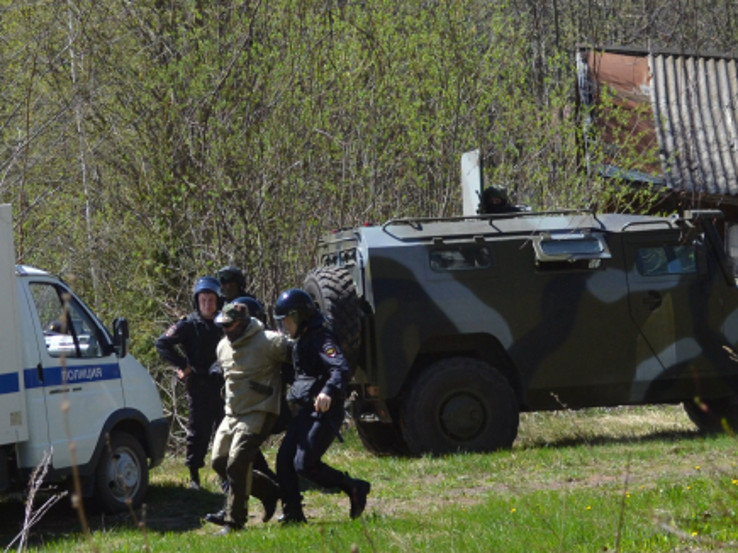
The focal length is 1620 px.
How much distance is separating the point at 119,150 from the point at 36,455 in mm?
6837

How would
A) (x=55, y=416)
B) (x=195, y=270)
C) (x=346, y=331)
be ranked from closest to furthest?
1. (x=55, y=416)
2. (x=346, y=331)
3. (x=195, y=270)

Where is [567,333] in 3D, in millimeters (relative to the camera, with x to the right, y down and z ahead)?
(1960, 564, 15965)

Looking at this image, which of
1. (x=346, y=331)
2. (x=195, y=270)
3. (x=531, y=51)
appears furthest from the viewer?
(x=531, y=51)

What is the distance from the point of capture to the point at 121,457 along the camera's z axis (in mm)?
13401

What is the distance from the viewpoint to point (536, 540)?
9770mm

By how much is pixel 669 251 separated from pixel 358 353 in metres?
3.36

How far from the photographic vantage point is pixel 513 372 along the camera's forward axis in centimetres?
1607

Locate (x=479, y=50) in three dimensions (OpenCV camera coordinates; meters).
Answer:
(1.39, -2.85, 20.73)

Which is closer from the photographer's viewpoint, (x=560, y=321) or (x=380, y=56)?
(x=560, y=321)

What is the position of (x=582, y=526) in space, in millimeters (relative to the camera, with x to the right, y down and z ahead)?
(1349, 1577, 10102)

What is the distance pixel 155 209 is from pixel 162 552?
898cm

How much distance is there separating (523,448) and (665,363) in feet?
5.43

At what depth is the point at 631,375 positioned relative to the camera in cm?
1608

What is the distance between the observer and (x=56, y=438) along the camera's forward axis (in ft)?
42.4

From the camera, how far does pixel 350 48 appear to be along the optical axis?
63.5 feet

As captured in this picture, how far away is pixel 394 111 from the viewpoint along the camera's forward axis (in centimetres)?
1986

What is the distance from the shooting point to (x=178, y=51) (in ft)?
61.1

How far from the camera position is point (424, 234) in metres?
15.9

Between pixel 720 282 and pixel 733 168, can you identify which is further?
pixel 733 168

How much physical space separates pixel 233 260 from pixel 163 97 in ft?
6.57

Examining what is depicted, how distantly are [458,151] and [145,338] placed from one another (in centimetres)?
476
